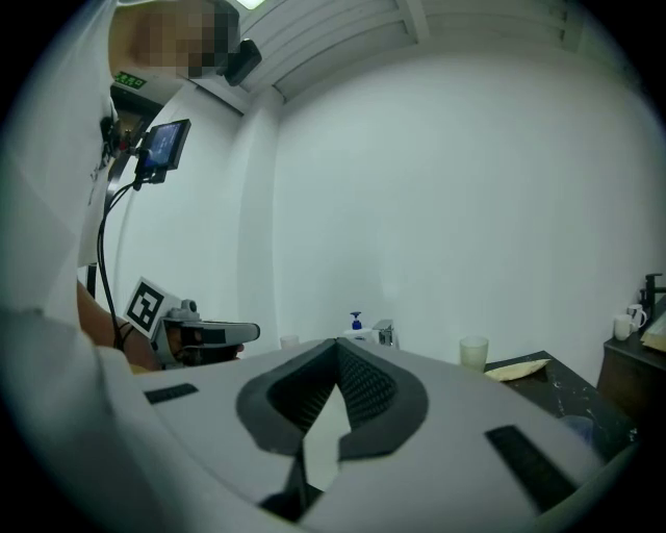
lens-to-spot at (403, 254) distance (centimeters): 50.2
camera depth of the spot at (453, 154) (centimeters): 43.0
the spot at (232, 217) depth (centimeters): 70.0
the spot at (453, 154) distance from the spot at (403, 254) (centimeters): 43.5
